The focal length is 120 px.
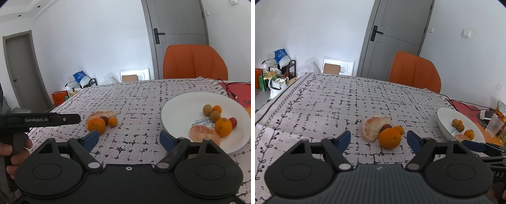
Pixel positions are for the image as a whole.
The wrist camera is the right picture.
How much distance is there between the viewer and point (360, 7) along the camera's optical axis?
1162 millimetres

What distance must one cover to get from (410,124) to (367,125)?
0.421 feet

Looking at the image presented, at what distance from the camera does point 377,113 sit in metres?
0.297

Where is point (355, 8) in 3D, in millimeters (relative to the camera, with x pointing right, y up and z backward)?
(-331, 1319, -1154)

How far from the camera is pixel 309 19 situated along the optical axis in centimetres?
108.8

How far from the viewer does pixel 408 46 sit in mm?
1584

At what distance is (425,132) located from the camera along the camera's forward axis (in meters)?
0.285

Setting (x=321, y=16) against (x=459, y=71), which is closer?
(x=459, y=71)

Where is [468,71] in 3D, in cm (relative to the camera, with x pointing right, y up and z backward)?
(83.1, 31.6, -82.7)

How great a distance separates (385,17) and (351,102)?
1.564 meters

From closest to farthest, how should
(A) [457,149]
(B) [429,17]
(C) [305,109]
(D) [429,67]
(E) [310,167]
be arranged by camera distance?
(E) [310,167], (A) [457,149], (C) [305,109], (D) [429,67], (B) [429,17]

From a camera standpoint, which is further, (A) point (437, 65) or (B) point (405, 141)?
(A) point (437, 65)

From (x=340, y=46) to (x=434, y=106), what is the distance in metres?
1.504

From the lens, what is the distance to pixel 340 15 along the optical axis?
3.853ft

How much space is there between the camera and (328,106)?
27.4 cm

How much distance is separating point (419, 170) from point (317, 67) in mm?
1832

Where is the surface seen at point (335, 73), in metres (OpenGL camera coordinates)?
(-0.639, 0.451, -1.557)

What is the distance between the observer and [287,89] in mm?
288

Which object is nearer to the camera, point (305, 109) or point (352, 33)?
point (305, 109)

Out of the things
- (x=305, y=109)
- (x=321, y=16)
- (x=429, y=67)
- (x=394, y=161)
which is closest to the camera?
(x=394, y=161)

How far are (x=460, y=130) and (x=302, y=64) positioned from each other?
1.950 meters

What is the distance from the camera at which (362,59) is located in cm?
158.8

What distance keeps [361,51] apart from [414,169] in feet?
5.563
